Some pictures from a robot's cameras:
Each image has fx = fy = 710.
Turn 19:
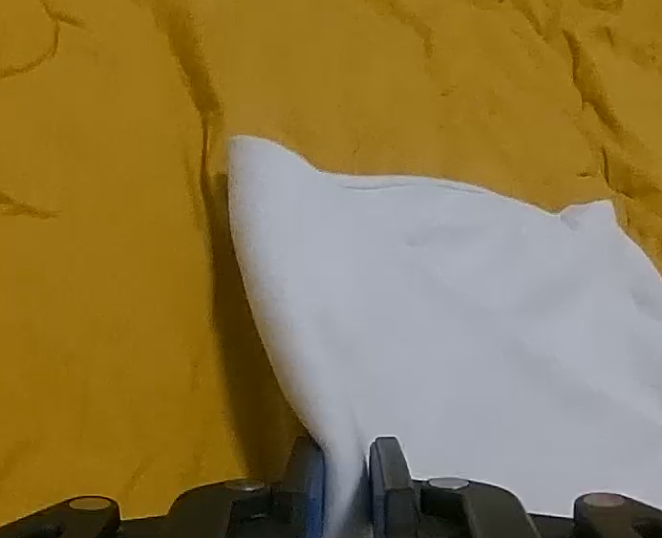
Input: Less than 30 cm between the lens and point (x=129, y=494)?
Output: Yes.
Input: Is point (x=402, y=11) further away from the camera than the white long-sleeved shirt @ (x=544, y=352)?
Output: Yes.
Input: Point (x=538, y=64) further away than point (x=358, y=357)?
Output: Yes.
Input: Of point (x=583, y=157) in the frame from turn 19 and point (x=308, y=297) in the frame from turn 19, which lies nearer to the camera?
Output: point (x=308, y=297) in the frame from turn 19
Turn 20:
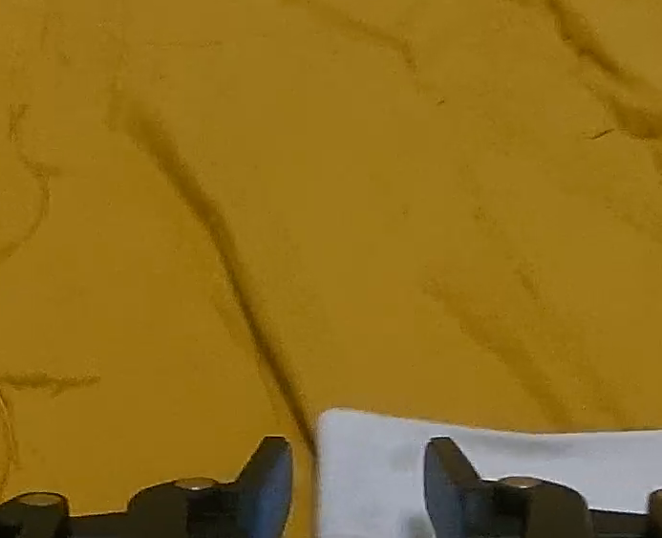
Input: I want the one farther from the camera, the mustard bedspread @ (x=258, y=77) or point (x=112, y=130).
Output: mustard bedspread @ (x=258, y=77)
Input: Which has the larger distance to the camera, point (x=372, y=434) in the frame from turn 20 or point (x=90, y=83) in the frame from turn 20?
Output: point (x=90, y=83) in the frame from turn 20
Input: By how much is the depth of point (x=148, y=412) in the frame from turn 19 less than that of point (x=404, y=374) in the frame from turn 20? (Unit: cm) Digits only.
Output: 5.4
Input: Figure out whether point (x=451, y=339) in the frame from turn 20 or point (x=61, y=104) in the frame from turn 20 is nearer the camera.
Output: point (x=451, y=339) in the frame from turn 20
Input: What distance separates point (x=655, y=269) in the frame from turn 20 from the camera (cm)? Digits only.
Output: 30.8
